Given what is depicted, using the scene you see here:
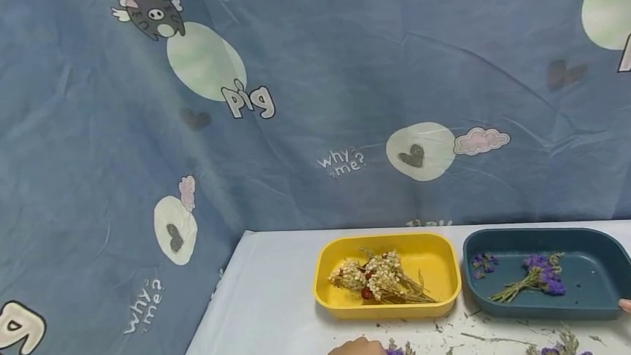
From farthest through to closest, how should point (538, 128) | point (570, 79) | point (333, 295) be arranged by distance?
point (333, 295)
point (538, 128)
point (570, 79)

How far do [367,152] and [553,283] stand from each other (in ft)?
1.287

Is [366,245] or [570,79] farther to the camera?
[366,245]

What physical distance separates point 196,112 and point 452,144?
0.463 meters

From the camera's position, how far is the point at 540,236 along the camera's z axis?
59.6 cm

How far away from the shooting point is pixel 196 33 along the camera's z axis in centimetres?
56.9

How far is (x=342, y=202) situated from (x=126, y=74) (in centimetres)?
44.0

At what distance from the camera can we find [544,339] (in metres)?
0.488

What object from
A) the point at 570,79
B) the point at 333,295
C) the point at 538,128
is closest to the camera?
the point at 570,79

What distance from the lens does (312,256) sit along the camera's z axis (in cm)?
75.2

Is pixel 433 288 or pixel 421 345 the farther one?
pixel 433 288

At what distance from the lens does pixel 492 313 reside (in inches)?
21.30

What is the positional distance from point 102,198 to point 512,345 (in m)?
0.603

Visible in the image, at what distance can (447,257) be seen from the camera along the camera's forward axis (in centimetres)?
64.3

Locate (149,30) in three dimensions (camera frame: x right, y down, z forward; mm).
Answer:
(-249, -248, 585)

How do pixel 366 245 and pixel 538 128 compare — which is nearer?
pixel 538 128

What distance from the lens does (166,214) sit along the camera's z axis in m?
0.594

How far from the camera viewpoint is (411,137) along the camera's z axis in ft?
1.920

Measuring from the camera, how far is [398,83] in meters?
0.546

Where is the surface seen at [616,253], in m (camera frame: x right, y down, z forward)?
(0.503, 0.140, 0.547)

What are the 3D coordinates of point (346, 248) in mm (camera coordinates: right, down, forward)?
(61, 151, 677)

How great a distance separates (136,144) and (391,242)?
46.3cm

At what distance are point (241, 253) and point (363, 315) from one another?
1.074 ft
